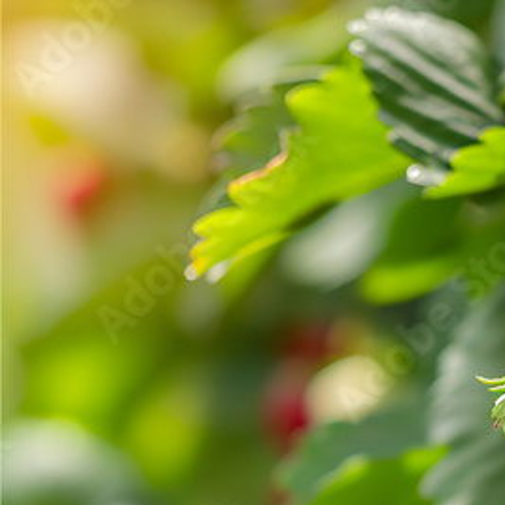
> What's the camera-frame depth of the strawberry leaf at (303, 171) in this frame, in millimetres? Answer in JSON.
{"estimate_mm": 430}
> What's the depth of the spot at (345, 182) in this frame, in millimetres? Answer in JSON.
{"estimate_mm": 443}
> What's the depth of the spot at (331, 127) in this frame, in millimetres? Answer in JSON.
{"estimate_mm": 433}
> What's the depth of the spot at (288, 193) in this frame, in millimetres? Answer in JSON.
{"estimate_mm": 429}
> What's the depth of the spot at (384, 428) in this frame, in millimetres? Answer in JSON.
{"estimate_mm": 587}
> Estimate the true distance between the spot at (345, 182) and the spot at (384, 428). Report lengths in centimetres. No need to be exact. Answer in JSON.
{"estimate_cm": 16}
